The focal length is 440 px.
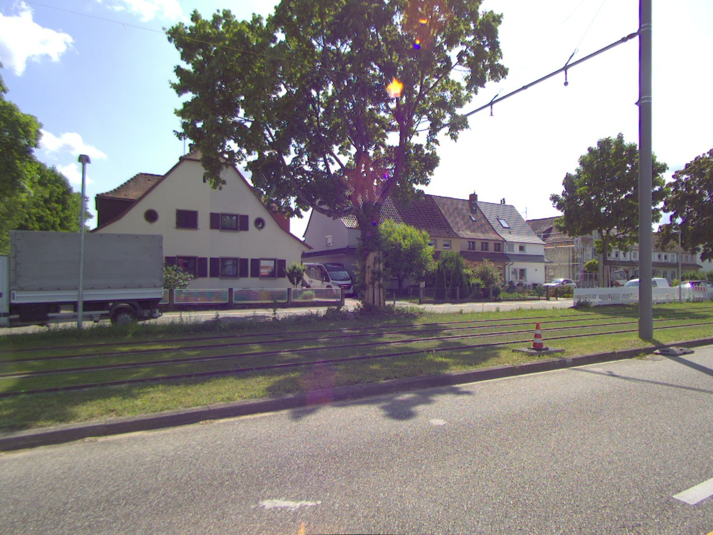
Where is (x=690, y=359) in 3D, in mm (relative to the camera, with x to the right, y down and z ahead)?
(6331, 1677, 8251)

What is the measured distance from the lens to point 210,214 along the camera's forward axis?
91.3 feet

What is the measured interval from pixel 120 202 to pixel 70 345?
19635 millimetres

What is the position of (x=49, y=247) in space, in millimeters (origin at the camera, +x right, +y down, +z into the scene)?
(-8514, -531, 12268)

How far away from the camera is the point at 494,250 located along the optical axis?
1835 inches

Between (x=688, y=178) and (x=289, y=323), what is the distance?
40571 millimetres

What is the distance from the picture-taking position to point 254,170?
678 inches

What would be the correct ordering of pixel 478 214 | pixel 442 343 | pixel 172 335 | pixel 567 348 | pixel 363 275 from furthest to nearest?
pixel 478 214 > pixel 363 275 > pixel 172 335 > pixel 442 343 > pixel 567 348

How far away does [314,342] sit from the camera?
1024 cm

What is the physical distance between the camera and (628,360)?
27.5ft

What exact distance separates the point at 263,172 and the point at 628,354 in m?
13.7

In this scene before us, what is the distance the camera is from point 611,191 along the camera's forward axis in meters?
24.9

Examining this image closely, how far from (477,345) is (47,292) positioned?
11496 millimetres

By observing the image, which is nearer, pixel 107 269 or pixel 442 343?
pixel 442 343

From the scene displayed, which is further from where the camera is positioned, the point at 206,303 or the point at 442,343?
the point at 206,303

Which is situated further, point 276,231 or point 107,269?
point 276,231

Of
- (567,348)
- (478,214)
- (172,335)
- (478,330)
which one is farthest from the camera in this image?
(478,214)

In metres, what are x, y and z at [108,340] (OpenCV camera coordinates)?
(-5.80, 1.65, 10.32)

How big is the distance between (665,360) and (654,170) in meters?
21.0

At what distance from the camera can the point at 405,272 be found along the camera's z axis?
3501 centimetres

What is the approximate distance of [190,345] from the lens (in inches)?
384

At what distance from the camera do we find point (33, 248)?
39.6 ft

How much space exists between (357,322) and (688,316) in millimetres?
12882
